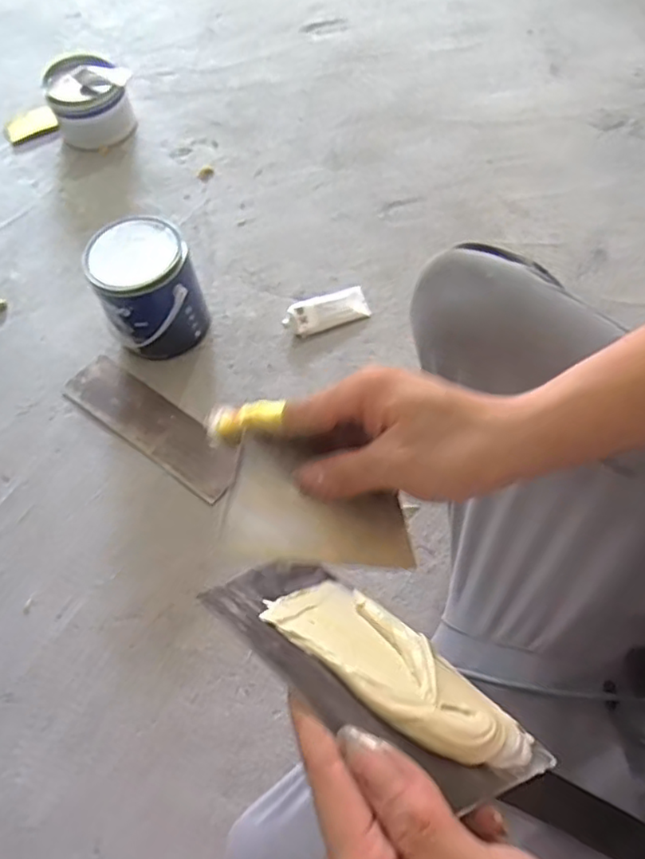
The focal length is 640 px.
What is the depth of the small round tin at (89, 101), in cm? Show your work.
Edges: (89, 53), (89, 151)
True span: about 18.7 cm
Apparent span = 151 - 53 = 98 px
Depth = focal length * true span / apparent span = 640 * 18.7 / 98 = 122.1 cm
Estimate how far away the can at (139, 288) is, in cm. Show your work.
Edges: (118, 221), (183, 354)
True span: about 22.9 cm
Apparent span = sqrt((183 - 118)^2 + (354 - 221)^2) = 148 px
Depth = focal length * true span / apparent span = 640 * 22.9 / 148 = 99.0 cm
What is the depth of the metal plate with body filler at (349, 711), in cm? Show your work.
Edges: (237, 575), (503, 793)
True span: about 14.2 cm
Apparent span = sqrt((503 - 237)^2 + (793 - 575)^2) = 344 px
Depth = focal length * true span / apparent span = 640 * 14.2 / 344 = 26.4 cm
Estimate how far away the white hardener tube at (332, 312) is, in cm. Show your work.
Edges: (284, 325), (367, 302)
True span: about 14.0 cm
Apparent span = sqrt((367 - 284)^2 + (325 - 302)^2) = 86 px
Depth = focal length * true span / apparent span = 640 * 14.0 / 86 = 104.2 cm
